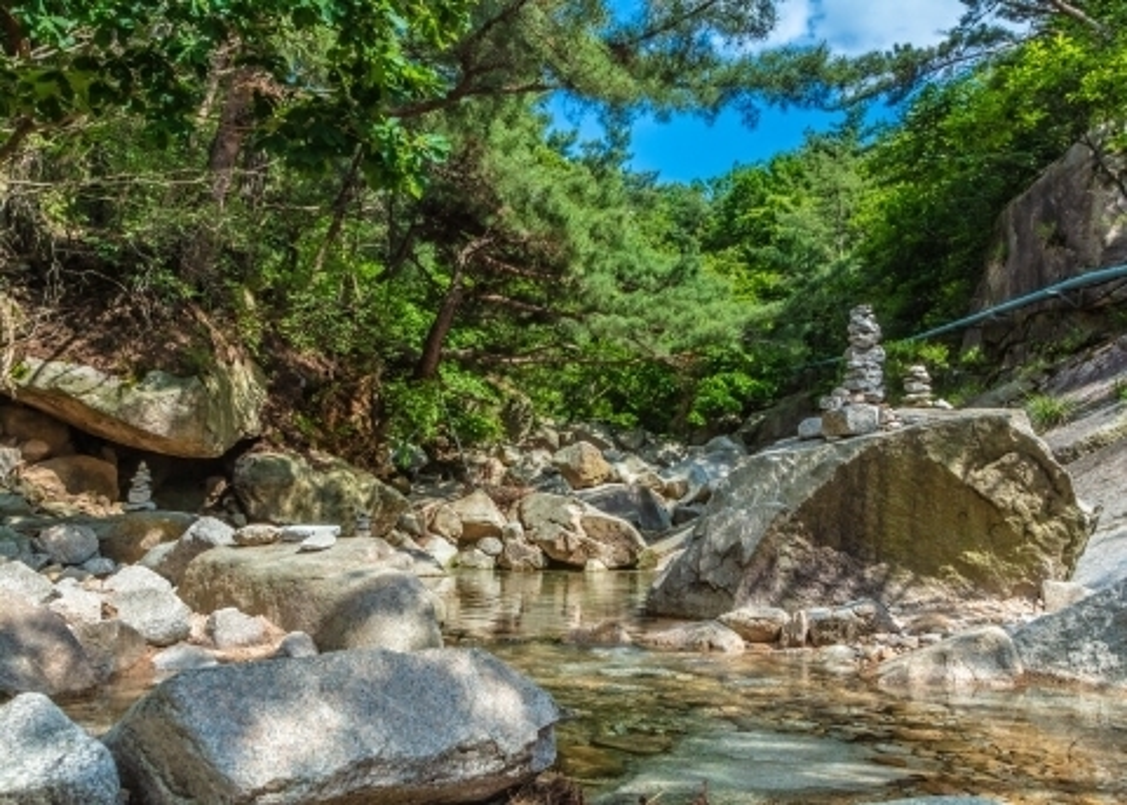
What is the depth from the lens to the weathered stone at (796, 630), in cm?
712.1
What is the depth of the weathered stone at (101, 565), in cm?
847.3
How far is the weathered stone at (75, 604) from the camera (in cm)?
646.7
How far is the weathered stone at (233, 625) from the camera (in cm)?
637.5
